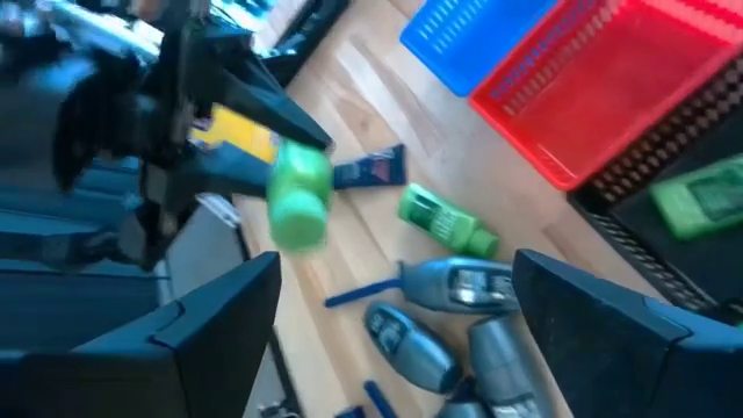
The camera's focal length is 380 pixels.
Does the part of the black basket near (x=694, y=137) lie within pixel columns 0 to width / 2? No.
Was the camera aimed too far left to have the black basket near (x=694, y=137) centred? Yes.
